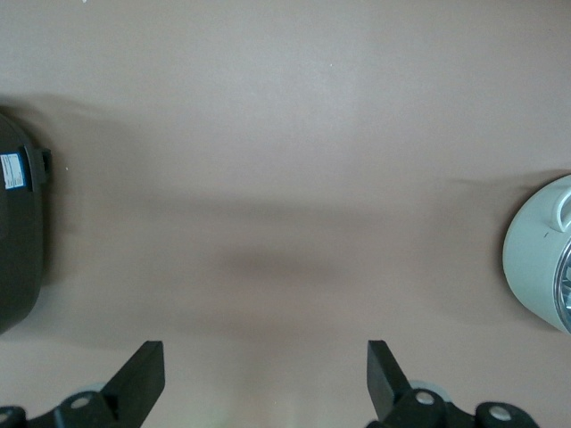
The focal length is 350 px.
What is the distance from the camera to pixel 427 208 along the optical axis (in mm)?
554

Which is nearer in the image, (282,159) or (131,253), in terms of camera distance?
(282,159)

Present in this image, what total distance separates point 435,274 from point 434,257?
30 millimetres

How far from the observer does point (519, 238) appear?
1.669 feet

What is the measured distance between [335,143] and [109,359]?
55.7 cm

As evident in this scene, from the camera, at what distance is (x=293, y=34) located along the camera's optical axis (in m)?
0.498

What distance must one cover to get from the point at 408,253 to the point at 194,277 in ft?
1.182

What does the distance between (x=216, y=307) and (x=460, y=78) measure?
1.751 ft

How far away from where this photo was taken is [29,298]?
1.774 ft

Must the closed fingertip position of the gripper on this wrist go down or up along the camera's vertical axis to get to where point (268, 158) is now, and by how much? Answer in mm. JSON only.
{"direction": "up", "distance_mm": 155}

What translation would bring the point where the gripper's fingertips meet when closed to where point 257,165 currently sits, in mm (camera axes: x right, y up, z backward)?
(-38, 145, -379)

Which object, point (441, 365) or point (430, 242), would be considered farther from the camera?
point (441, 365)

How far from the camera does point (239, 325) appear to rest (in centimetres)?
60.8

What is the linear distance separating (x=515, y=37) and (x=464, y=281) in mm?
378

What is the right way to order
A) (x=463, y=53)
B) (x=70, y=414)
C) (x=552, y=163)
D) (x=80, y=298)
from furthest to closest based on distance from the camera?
(x=80, y=298), (x=552, y=163), (x=463, y=53), (x=70, y=414)

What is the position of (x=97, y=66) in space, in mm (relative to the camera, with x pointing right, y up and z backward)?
(-285, 227, -513)

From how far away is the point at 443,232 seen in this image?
562 millimetres

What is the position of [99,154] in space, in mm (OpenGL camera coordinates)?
(-299, 100, -544)

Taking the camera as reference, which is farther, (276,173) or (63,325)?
(63,325)

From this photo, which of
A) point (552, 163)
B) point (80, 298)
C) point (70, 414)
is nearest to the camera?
point (70, 414)

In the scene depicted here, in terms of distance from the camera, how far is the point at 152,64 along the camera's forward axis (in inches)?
20.13

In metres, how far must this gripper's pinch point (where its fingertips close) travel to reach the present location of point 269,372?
0.514

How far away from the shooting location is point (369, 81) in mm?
511

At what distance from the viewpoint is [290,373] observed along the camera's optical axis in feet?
2.061

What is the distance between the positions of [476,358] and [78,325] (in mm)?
717

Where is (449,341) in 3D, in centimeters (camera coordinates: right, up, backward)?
(28.4, -21.9, -60.6)

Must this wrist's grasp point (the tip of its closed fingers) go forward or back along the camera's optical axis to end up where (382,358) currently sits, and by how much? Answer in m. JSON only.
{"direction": "back", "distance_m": 0.033}
